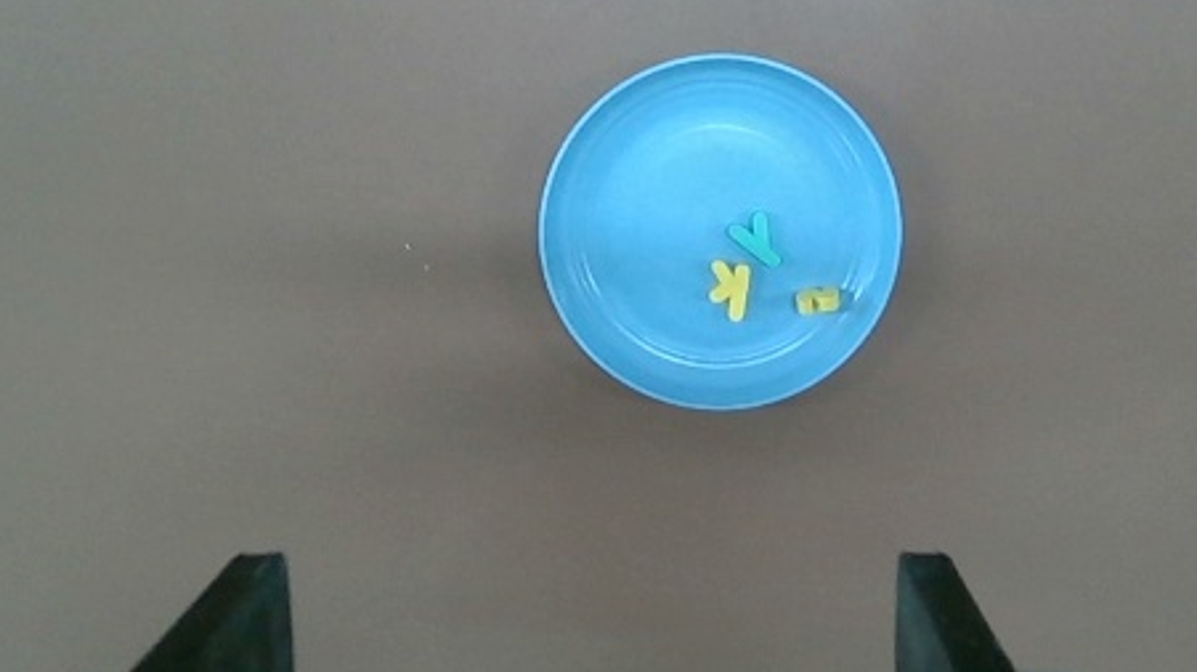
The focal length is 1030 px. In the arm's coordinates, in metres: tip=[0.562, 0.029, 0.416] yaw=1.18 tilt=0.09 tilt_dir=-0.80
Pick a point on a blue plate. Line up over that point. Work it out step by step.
Blue plate: pixel (648, 173)
Where the gripper would land: (669, 172)
Gap right in the picture ≈ -0.012 m
Gap up in the picture ≈ 0.000 m
Picture right, in the arm's axes = (cos(yaw), sin(yaw)) = (cos(1.18), sin(1.18)) = (0.381, 0.925)
Picture up, in the arm's axes = (-sin(yaw), cos(yaw)) = (-0.925, 0.381)
Move = gap right × picture right + gap up × picture up = -0.012 × (0.381, 0.925) + 0.000 × (-0.925, 0.381) = (-0.005, -0.011) m
Goal = tip + move = (0.562, 0.029) + (-0.005, -0.011) = (0.557, 0.018) m
Distance to move = √((-0.005)² + (-0.011)²) = 0.012 m
Lined up already (within 0.02 m)? 0.012 < 0.02, so yes
